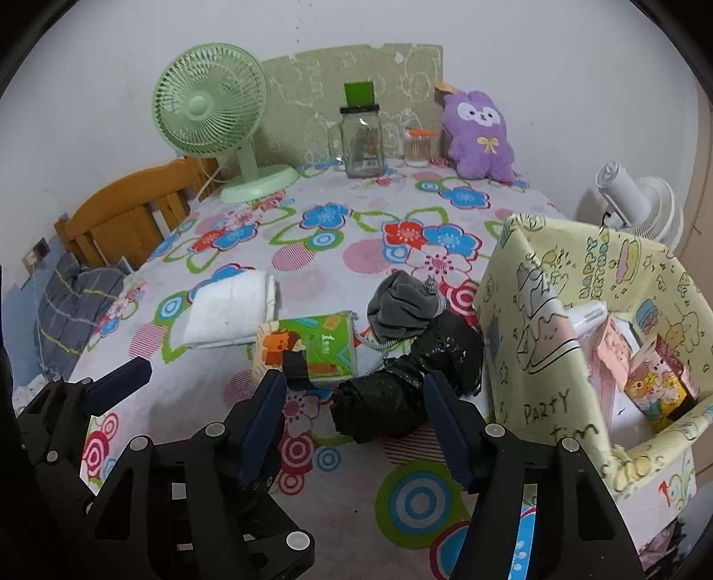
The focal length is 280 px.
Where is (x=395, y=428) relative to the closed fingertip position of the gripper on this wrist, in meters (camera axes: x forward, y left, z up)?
(0.019, -0.023, -0.035)

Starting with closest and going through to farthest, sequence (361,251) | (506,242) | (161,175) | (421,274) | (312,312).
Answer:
(506,242) → (312,312) → (421,274) → (361,251) → (161,175)

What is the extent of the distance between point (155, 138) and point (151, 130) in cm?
3.1

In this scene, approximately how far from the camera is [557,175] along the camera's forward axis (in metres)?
0.519

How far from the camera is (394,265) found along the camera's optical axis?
27.6cm

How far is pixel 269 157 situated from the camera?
573 mm

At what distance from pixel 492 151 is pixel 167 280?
1.891ft

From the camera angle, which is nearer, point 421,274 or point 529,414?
point 529,414

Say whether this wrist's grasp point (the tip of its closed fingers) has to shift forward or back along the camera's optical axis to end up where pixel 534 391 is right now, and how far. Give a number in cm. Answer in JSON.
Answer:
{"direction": "back", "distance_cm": 3.0}

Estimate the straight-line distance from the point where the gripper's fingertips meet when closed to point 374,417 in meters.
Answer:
0.035

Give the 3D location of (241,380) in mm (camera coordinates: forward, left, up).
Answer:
(199, 90, -59)

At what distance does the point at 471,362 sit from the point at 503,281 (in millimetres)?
52

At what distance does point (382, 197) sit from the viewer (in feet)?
1.310

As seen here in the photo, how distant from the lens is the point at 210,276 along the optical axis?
1.005 ft

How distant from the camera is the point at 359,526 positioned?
12.0cm

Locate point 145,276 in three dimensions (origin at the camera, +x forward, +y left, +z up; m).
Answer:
(0.336, 0.328, 0.046)

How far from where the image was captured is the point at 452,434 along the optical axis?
78 millimetres

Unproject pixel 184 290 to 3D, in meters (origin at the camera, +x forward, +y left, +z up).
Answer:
(0.294, 0.211, 0.019)

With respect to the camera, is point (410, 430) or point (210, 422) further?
point (210, 422)

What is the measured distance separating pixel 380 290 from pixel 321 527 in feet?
0.523

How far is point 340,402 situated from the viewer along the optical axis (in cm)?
15.4

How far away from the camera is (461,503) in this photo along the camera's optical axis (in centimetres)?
12.1

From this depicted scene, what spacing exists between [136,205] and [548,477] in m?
0.986

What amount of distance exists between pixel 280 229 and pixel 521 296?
12.84 inches

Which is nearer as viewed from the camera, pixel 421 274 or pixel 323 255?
pixel 421 274

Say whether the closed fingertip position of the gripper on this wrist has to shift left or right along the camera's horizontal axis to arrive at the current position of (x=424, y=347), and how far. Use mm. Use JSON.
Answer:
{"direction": "right", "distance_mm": 41}

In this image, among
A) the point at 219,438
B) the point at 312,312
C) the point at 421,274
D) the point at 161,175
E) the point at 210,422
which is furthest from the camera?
the point at 161,175
